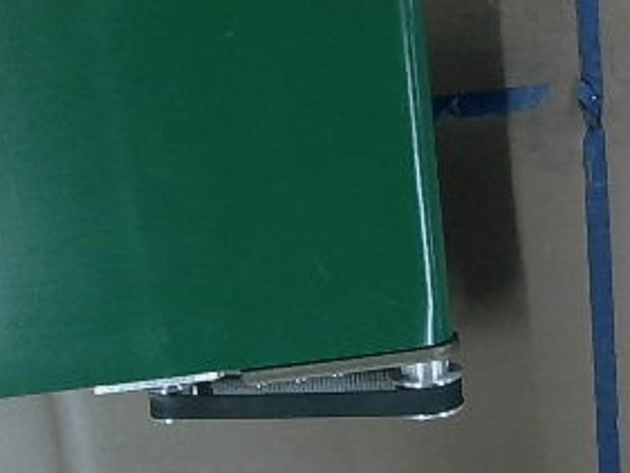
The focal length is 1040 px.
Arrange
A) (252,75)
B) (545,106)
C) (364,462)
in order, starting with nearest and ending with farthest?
(252,75)
(545,106)
(364,462)

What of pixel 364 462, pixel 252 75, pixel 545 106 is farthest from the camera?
pixel 364 462

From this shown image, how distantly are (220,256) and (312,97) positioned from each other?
0.065 metres

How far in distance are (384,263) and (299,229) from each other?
0.033 m

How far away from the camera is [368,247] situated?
372 millimetres

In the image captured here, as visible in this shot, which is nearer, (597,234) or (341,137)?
(341,137)

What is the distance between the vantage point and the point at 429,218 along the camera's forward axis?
0.372 metres

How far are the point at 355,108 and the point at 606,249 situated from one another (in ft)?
0.485

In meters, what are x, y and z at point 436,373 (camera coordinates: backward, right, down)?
(-0.385, 0.045, 0.051)

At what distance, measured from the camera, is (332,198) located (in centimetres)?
36.8

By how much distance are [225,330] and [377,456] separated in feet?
0.404

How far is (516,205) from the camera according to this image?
0.440 m

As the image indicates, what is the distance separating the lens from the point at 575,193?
439 millimetres

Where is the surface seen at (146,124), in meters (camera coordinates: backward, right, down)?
(-0.362, -0.058, -0.038)

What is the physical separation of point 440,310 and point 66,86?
6.02 inches

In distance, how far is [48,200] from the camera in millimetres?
367

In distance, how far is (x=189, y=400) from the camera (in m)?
0.403

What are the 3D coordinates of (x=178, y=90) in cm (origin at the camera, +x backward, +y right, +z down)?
(-36.0, -4.7, -5.0)

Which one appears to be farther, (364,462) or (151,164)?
(364,462)

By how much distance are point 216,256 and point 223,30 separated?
7.9cm

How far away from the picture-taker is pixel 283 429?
459 mm

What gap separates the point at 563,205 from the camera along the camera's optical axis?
44.0cm
